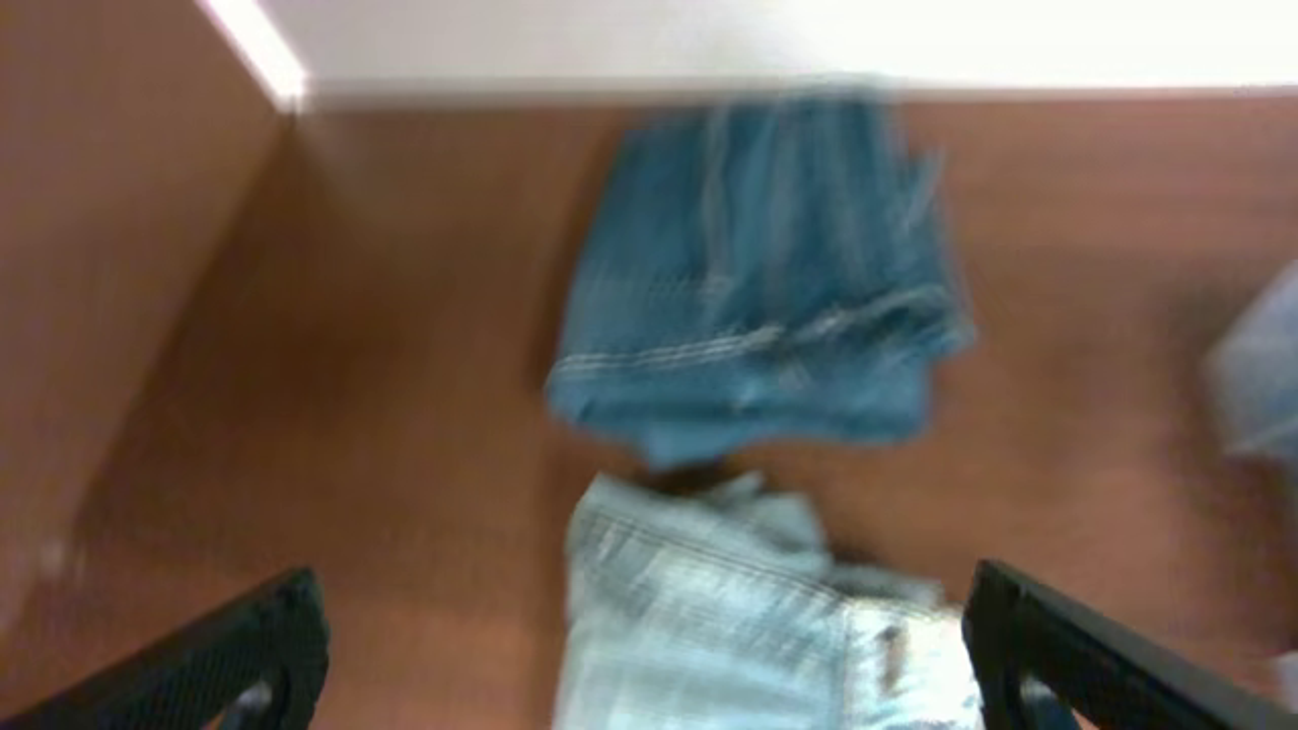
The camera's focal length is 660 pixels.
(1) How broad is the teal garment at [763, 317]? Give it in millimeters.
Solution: 226
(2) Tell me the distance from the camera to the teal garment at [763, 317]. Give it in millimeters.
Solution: 370
